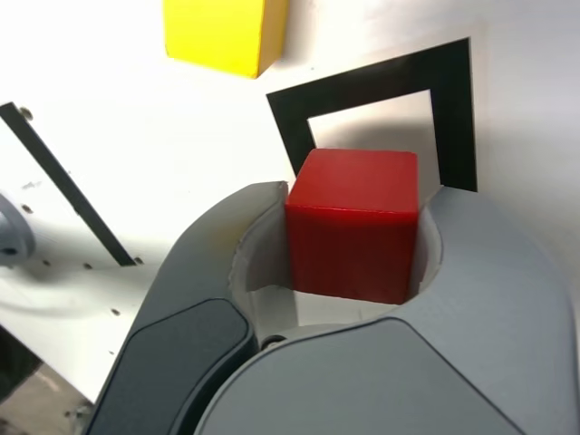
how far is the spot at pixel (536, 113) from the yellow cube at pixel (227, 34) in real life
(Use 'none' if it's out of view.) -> ~14.2 cm
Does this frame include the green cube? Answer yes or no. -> No.
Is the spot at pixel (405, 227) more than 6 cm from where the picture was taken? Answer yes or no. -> Yes.
